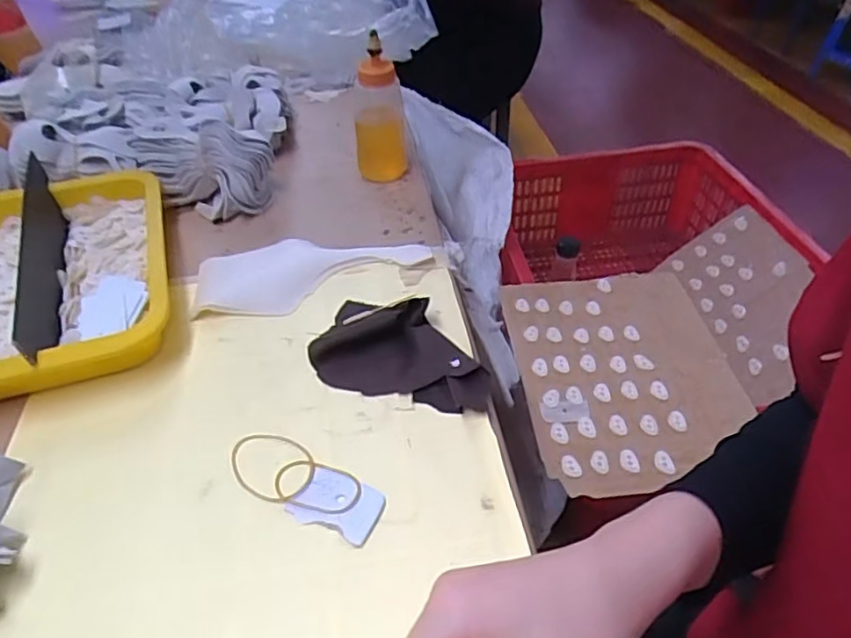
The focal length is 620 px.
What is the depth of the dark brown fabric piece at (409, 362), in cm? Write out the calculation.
Endpoints: (307, 345), (489, 385)
Physical span ≈ 13.6 cm
Span in pixels = sqrt((489 - 307)^2 + (385 - 345)^2) = 186 px
Distance = focal length * physical span / span in pixels = 620 * 13.6 / 186 = 45.3 cm
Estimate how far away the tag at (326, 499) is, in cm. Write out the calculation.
Endpoints: (286, 503), (366, 542)
Physical span ≈ 5.3 cm
Span in pixels = sqrt((366 - 286)^2 + (542 - 503)^2) = 89 px
Distance = focal length * physical span / span in pixels = 620 * 5.3 / 89 = 36.9 cm
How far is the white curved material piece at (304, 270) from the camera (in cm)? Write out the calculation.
Endpoints: (193, 306), (432, 248)
Physical span ≈ 21.2 cm
Span in pixels = sqrt((432 - 193)^2 + (306 - 248)^2) = 246 px
Distance = focal length * physical span / span in pixels = 620 * 21.2 / 246 = 53.4 cm
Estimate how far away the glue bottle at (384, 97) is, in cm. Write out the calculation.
Endpoints: (372, 29), (384, 183)
Physical span ≈ 15.7 cm
Span in pixels = sqrt((384 - 372)^2 + (183 - 29)^2) = 154 px
Distance = focal length * physical span / span in pixels = 620 * 15.7 / 154 = 63.2 cm
